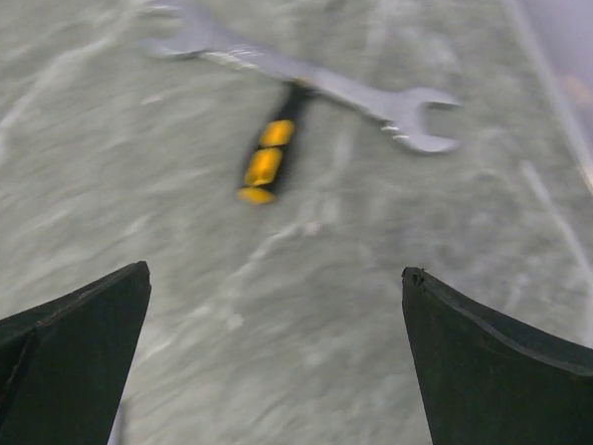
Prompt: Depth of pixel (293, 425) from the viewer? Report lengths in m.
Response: 0.252 m

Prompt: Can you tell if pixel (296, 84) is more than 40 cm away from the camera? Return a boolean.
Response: false

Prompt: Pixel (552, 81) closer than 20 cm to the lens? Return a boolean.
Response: false

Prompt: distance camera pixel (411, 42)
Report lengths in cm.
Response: 31.2 cm

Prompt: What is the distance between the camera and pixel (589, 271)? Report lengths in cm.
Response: 28.9 cm

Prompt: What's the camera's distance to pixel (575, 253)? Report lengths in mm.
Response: 291 mm

